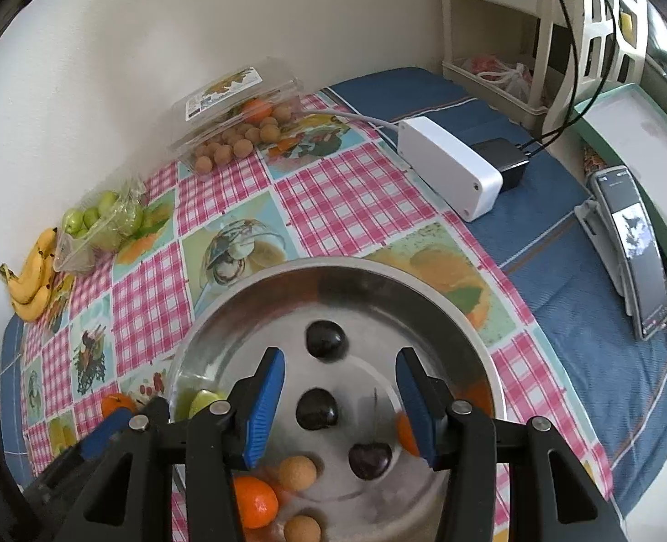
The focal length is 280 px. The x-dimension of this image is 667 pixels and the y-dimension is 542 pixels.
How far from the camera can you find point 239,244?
10.20 inches

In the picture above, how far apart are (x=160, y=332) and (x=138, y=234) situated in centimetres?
16.4

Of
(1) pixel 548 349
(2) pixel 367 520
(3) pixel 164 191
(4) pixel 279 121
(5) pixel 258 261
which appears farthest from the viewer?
(3) pixel 164 191

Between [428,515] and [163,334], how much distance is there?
269mm

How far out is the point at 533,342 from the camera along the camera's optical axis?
16.5 cm

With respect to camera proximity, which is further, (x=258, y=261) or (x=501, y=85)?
(x=501, y=85)

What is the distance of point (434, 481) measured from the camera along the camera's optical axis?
136 millimetres

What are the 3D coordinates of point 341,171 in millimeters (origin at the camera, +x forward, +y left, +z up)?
(278, -8, 103)

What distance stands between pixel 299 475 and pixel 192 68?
0.485m

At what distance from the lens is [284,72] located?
10.65 inches

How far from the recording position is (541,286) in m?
0.184

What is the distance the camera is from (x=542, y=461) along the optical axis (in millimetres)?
44

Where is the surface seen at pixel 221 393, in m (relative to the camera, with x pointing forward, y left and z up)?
(0.192, 0.088, -0.095)

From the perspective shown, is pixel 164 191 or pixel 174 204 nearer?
pixel 174 204

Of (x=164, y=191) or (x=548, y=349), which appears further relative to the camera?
(x=164, y=191)

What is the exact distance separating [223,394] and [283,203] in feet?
0.607

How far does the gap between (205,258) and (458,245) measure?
237mm

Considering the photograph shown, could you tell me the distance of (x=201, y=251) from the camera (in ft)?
0.871

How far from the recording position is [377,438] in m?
0.161

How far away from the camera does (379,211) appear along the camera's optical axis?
0.247 metres

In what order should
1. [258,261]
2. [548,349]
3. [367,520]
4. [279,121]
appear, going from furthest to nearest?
[279,121] → [258,261] → [548,349] → [367,520]

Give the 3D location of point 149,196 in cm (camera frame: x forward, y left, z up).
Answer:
(35.2, 28.1, 11.7)

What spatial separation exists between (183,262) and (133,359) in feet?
0.385
